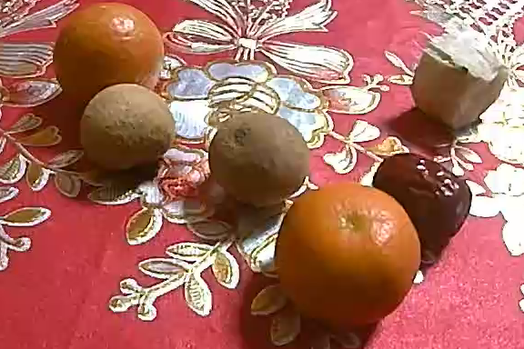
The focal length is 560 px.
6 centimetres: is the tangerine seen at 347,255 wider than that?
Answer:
Nope.
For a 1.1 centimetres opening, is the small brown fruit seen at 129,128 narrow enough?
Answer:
Nope.
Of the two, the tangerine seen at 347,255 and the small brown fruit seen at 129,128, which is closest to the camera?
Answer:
The tangerine.
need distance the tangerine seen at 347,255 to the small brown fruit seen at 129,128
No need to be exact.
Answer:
7 centimetres.
